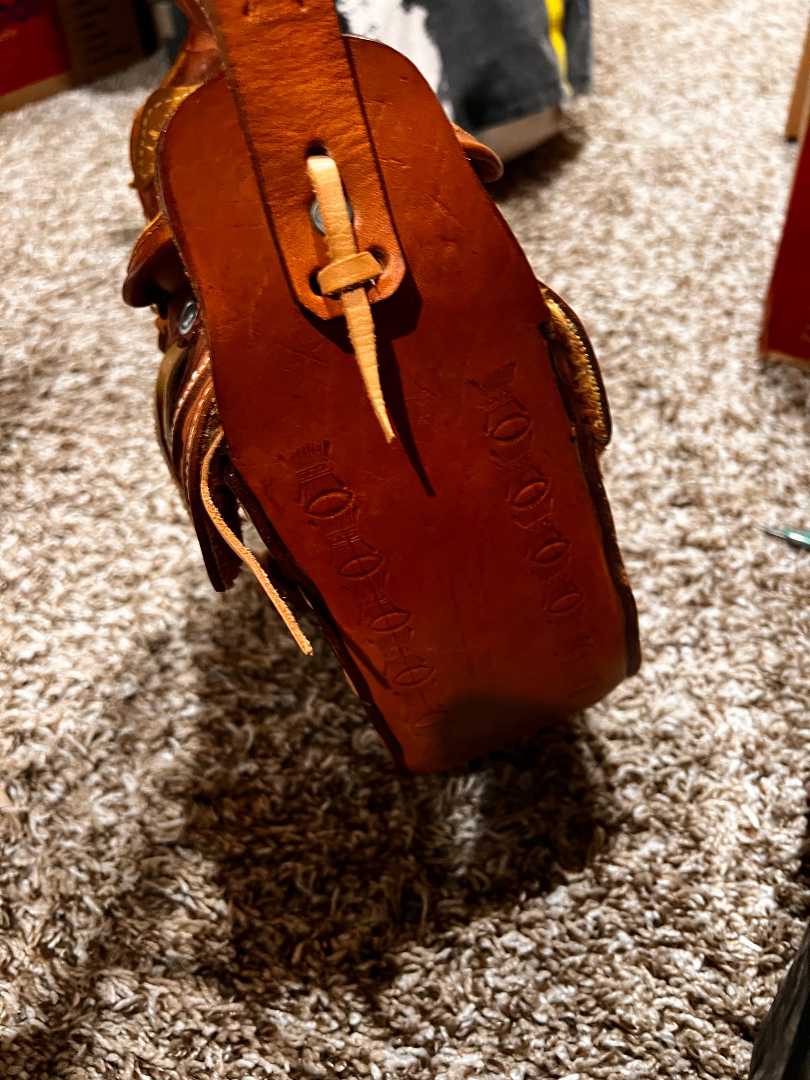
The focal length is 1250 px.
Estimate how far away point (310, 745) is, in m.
0.547
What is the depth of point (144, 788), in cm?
53.5
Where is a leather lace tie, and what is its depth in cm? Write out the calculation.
Location: (350, 279)
Edge pixels: (320, 156), (387, 441)
Span in pixels = √((387 − 320)² + (441 − 156)²) = 293 px
Physical span ≈ 9.0 cm
Distance = focal length × physical span ÷ span in pixels = 1250 × 9.0 ÷ 293 = 38.4 cm
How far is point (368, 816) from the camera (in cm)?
52.2
